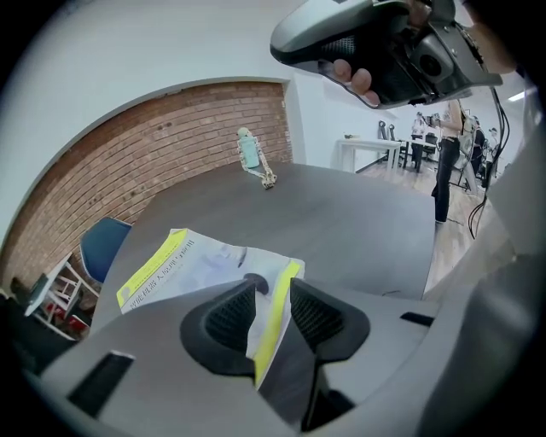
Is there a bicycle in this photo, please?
No, there isn't.
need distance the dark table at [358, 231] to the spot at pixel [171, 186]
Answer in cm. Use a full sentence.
The real-world distance between the dark table at [358, 231] and the spot at pixel [171, 186] is approximately 127.2 cm.
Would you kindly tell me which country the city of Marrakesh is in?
Marrakesh is in Morocco.
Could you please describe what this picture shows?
A wide-angle view from a gripper shows a dark table with a white and yellow plastic package and a small pale green and beige object on it, with a brick wall behind and people standing in the background on the right.
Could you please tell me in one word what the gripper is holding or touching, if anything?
Package
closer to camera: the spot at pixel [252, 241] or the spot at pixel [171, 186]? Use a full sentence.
From the camera's viewpoint, the closer of the spot at pixel [252, 241] and the spot at pixel [171, 186] is the spot at pixel [252, 241].
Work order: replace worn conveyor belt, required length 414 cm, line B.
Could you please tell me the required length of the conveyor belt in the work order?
The required length is 414 cm.
